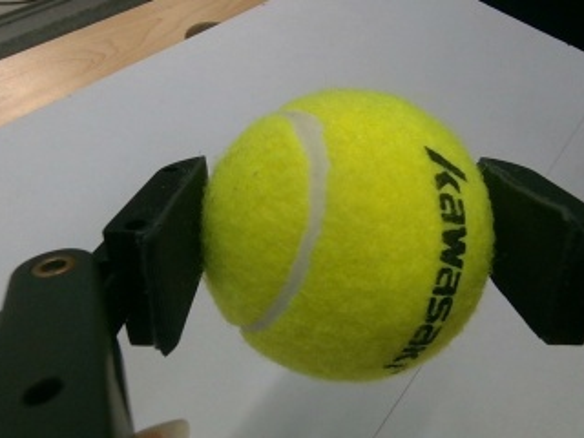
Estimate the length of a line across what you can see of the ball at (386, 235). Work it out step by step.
Actual size: about 6.6 cm
Edges: (203, 235), (491, 235)
Size in pixels = 491 - 203 = 288 px
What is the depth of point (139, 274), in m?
0.076
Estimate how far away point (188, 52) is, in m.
0.332
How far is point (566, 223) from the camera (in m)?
0.078
